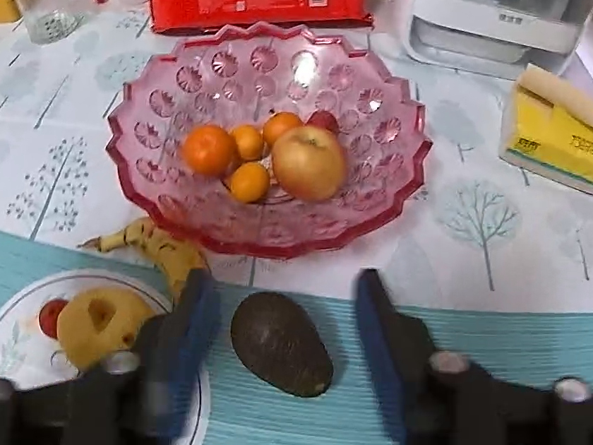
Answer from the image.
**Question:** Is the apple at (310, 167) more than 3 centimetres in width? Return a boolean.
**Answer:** True

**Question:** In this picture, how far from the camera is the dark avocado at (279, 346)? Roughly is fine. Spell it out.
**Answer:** Twenty-six centimetres

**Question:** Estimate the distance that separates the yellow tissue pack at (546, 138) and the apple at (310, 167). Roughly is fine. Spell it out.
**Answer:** Twenty-six centimetres

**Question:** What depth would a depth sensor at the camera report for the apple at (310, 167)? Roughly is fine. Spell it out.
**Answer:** Thirty-four centimetres

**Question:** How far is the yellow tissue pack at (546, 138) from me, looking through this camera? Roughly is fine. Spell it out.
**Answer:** Thirty-nine centimetres

